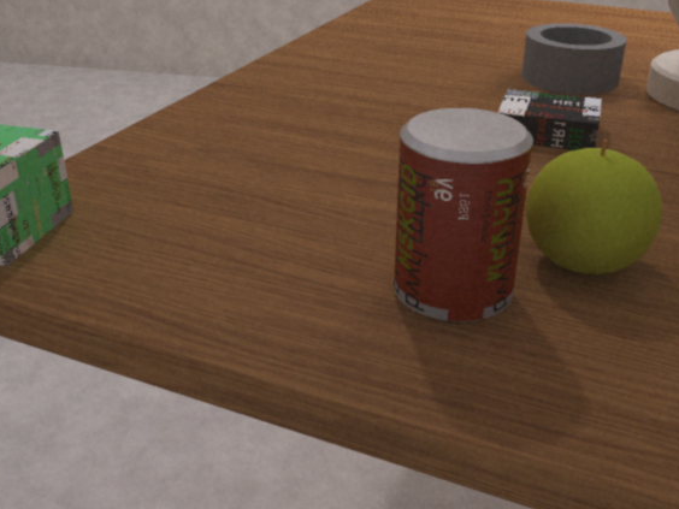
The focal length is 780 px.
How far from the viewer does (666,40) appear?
39.55 inches

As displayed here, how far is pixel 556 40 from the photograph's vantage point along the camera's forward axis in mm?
879

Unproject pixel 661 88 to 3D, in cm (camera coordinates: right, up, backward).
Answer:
(32.5, 16.8, -78.1)

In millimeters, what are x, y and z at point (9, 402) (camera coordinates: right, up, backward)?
(-646, -290, -1552)

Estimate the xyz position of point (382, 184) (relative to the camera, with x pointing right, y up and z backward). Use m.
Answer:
(0.034, 0.056, -0.627)

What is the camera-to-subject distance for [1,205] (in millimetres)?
504

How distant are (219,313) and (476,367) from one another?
0.510ft

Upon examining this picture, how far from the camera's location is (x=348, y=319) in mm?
466

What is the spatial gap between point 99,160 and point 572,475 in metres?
0.473

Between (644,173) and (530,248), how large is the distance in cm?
9.5

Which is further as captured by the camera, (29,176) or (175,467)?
(175,467)

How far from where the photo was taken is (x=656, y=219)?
18.71 inches

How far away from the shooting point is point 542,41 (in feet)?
2.687

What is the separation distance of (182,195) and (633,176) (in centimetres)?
33.1

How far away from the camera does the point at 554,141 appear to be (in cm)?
69.0

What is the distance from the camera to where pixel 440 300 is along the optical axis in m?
0.451

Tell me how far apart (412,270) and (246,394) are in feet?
0.385

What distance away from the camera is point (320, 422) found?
16.26 inches

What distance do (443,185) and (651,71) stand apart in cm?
49.4
